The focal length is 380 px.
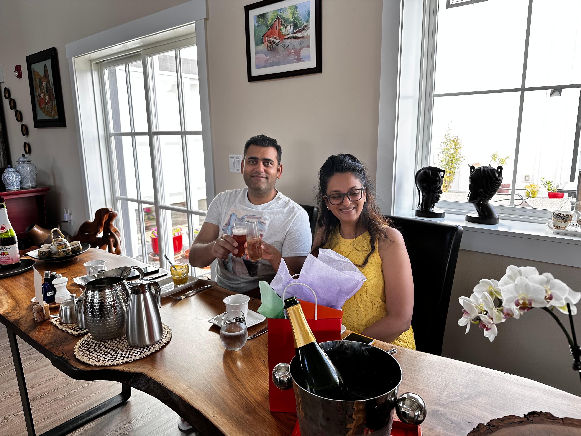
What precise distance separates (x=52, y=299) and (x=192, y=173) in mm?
1644

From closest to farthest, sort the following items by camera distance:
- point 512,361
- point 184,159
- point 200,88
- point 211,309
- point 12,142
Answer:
point 211,309 → point 512,361 → point 200,88 → point 184,159 → point 12,142

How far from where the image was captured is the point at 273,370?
73cm

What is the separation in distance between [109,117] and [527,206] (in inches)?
136

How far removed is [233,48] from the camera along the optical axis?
2244 mm

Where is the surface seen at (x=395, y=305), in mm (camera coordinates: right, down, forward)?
(366, 306, 1316)

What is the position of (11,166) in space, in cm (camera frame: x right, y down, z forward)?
(-307, -57, 416)

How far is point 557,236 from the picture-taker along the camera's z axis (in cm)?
142

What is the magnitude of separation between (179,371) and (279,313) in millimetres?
352

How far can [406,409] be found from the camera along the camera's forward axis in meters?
0.61

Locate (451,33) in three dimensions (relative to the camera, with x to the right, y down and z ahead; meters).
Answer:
(0.74, -0.85, 1.74)

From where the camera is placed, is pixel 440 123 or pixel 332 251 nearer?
pixel 332 251

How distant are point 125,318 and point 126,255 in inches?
114

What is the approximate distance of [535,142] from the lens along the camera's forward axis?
1.60 meters

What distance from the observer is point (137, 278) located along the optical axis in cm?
170

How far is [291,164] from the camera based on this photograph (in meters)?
2.14

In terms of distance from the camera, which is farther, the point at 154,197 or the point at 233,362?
the point at 154,197

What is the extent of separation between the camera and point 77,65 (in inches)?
132

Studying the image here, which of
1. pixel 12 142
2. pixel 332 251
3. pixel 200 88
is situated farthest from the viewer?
pixel 12 142

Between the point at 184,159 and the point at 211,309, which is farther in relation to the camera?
the point at 184,159

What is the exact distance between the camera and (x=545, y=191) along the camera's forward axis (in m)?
1.61

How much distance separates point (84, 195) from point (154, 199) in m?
0.86

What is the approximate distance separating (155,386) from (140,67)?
114 inches
